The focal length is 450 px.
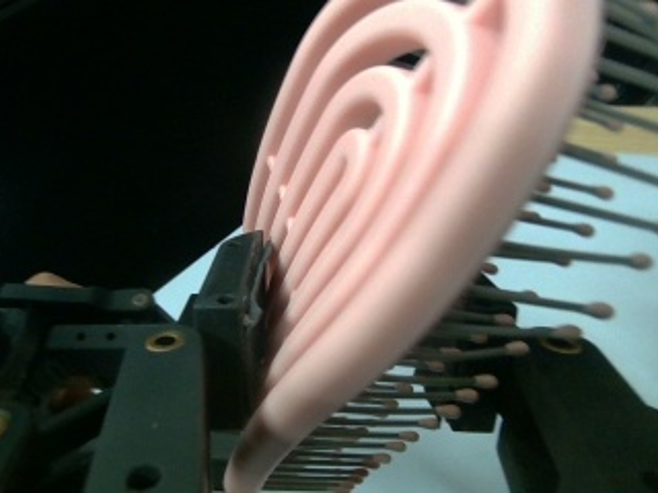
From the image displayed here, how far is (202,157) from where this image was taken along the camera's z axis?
113.9 centimetres

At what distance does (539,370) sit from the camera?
6.8 centimetres

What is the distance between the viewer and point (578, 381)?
0.065m

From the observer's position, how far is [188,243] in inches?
46.91

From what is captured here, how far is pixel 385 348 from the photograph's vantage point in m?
0.068

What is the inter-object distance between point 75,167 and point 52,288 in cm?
95.8

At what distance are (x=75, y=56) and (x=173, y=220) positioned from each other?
1.435 ft

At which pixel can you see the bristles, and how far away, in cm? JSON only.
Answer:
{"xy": [515, 348], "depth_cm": 7.3}

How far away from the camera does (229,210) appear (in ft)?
4.062

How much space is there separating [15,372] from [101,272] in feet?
3.455

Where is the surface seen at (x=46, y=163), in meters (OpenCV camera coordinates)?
(-0.620, -0.183, 0.925)

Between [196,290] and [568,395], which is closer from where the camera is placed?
[568,395]

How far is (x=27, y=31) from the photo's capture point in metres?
0.829

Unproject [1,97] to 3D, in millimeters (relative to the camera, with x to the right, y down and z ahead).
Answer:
(-660, -301, 838)

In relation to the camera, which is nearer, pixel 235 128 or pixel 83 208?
pixel 83 208

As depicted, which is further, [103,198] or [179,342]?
[103,198]

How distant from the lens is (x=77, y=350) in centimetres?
14.0

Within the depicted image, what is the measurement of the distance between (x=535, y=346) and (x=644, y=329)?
0.221 meters
